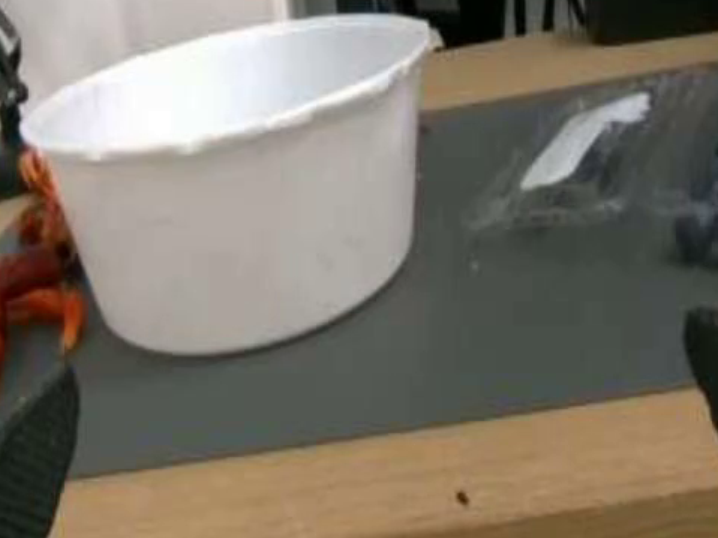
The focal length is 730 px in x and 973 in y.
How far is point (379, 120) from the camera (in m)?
0.341
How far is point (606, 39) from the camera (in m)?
0.742
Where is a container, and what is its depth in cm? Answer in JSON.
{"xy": [234, 171], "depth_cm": 31.4}
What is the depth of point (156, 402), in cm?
34.0
